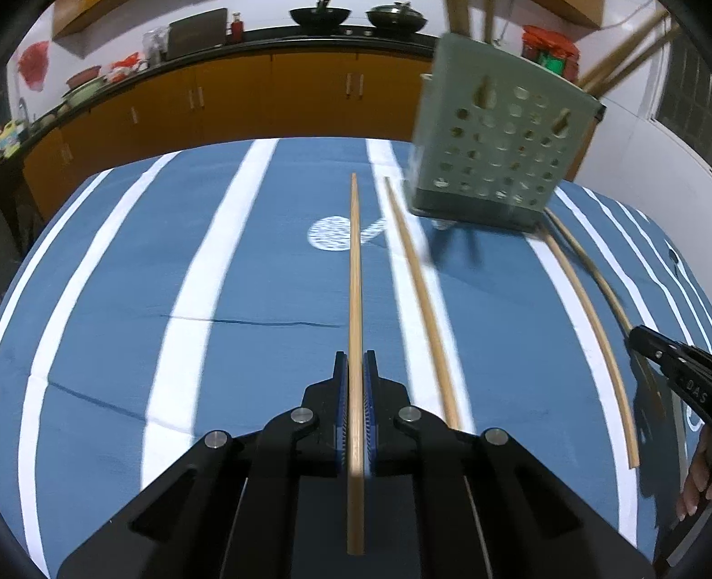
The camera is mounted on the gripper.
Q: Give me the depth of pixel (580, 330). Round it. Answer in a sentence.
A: The depth at pixel (580, 330) is 16 cm.
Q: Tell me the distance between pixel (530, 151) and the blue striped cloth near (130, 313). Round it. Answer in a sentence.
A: Taking depth into account, pixel (530, 151) and the blue striped cloth near (130, 313) are 30 cm apart.
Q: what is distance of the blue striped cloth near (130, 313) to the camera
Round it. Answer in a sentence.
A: Measured from the camera, the blue striped cloth near (130, 313) is 13 cm away.
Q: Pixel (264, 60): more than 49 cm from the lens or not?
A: Yes
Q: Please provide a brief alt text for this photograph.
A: A black gripper holds a thin stick above a blue and white striped surface, with more sticks and a perforated container nearby in a kitchen.
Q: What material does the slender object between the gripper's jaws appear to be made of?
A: It appears to be made of wood or bamboo.
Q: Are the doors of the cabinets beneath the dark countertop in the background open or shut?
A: The cabinet doors beneath the countertop appear to be shut.
